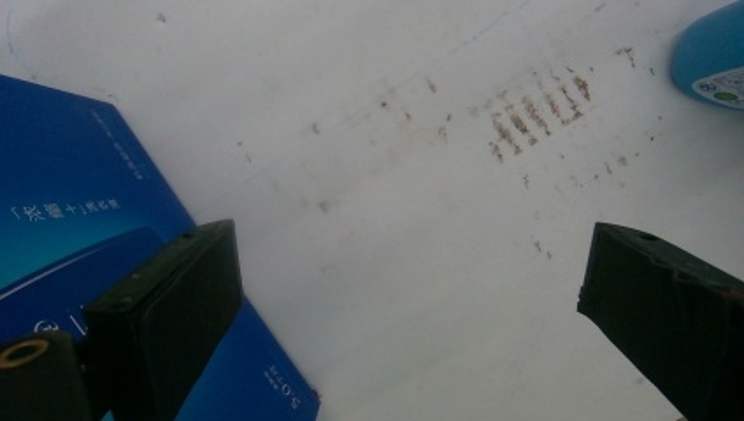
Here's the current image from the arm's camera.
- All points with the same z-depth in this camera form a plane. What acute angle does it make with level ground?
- Roughly 8 degrees
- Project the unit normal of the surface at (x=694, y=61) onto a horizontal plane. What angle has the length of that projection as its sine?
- Roughly 86 degrees
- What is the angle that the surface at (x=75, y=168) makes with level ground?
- Roughly 89 degrees
